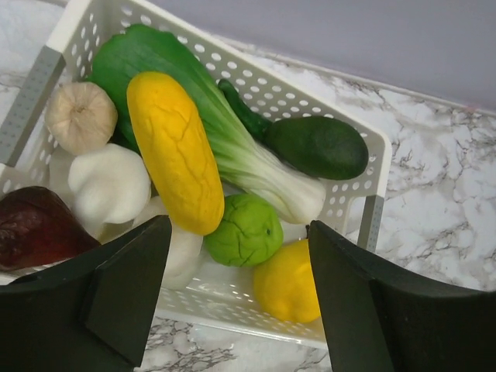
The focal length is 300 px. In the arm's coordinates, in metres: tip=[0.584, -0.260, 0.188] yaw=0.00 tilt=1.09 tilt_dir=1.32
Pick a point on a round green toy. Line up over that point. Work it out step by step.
Round green toy: pixel (249, 235)
Going straight down, the gripper lands at: (194, 231)
Offset right in the picture: about 0.048 m
Offset up in the picture: about -0.004 m
Picture right, in the arm's axes = (cos(yaw), sin(yaw)) = (cos(0.00), sin(0.00)) = (1.000, 0.000)
Picture up, in the arm's axes = (-sin(yaw), cos(yaw)) = (0.000, 1.000)
Move = offset right * picture right + offset up * picture up = 0.048 * (1.000, 0.000) + (-0.004) * (0.000, 1.000) = (0.048, -0.004) m
New position = tip + move = (0.584, -0.260) + (0.048, -0.004) = (0.632, -0.264) m
Length of the move = sqrt(0.048^2 + (-0.004)^2) = 0.048 m
Lined up to begin with (within 0.02 m)? 0.048 >= 0.02, so no
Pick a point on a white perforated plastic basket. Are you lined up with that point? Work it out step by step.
White perforated plastic basket: pixel (218, 298)
Going straight down, the gripper lands at: (194, 231)
Offset right in the picture: about 0.039 m
Offset up in the picture: about -0.061 m
Picture right, in the arm's axes = (cos(yaw), sin(yaw)) = (cos(0.00), sin(0.00)) = (1.000, 0.000)
Picture up, in the arm's axes = (-sin(yaw), cos(yaw)) = (0.000, 1.000)
Move = offset right * picture right + offset up * picture up = 0.039 * (1.000, 0.000) + (-0.061) * (0.000, 1.000) = (0.039, -0.061) m
New position = tip + move = (0.584, -0.260) + (0.039, -0.061) = (0.623, -0.321) m
Length of the move = sqrt(0.039^2 + (-0.061)^2) = 0.072 m
Lined up (within 0.02 m)? 0.072 >= 0.02, so no
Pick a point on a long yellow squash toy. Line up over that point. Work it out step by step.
Long yellow squash toy: pixel (167, 125)
Going straight down, the gripper lands at: (194, 231)
Offset right in the picture: about -0.027 m
Offset up in the picture: about 0.065 m
Picture right, in the arm's axes = (cos(yaw), sin(yaw)) = (cos(0.00), sin(0.00)) = (1.000, 0.000)
Picture up, in the arm's axes = (-sin(yaw), cos(yaw)) = (0.000, 1.000)
Move = offset right * picture right + offset up * picture up = -0.027 * (1.000, 0.000) + 0.065 * (0.000, 1.000) = (-0.027, 0.065) m
New position = tip + move = (0.584, -0.260) + (-0.027, 0.065) = (0.557, -0.195) m
Length of the move = sqrt((-0.027)^2 + 0.065^2) = 0.070 m
Lined up to begin with (within 0.02 m)? 0.070 >= 0.02, so no
